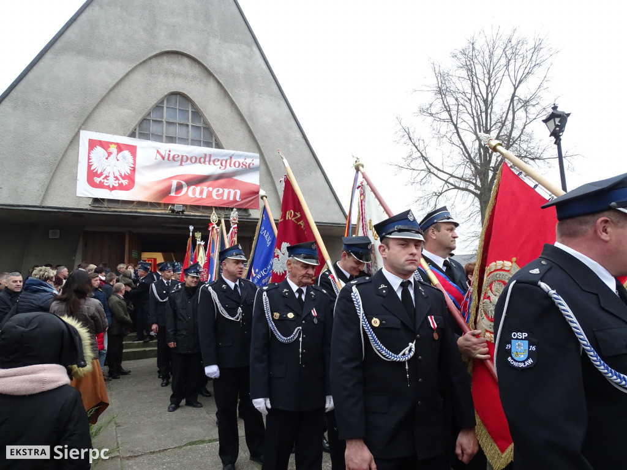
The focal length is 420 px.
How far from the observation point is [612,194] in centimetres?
157

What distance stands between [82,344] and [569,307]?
303 centimetres

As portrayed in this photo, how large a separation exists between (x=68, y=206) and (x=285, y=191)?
36.1 ft

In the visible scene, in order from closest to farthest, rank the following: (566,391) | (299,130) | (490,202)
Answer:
1. (566,391)
2. (490,202)
3. (299,130)

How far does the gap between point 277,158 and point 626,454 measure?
1599 centimetres

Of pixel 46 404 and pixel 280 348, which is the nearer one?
pixel 46 404

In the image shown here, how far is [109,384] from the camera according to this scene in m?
7.96

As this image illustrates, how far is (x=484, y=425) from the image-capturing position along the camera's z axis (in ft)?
8.68

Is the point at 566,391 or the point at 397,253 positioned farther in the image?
the point at 397,253

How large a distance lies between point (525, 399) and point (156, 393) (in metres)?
7.18

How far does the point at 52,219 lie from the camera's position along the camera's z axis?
42.9 ft

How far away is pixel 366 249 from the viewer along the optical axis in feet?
14.2

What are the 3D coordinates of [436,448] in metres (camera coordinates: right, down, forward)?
(0.69, 1.21, 2.38)

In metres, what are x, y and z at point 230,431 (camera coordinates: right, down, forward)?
(-0.84, 1.99, 4.29)

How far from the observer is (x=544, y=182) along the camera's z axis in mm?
2783

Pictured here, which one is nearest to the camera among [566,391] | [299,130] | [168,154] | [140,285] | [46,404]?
[566,391]

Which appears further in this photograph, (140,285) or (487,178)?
(487,178)

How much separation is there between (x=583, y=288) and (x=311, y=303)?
7.97 feet

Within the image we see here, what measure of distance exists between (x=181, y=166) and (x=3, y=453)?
43.6ft

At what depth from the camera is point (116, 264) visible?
14352 mm

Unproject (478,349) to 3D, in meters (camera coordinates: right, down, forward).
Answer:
(1.05, 0.72, 2.68)

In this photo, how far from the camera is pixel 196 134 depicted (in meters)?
15.9

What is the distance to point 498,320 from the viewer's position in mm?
1721
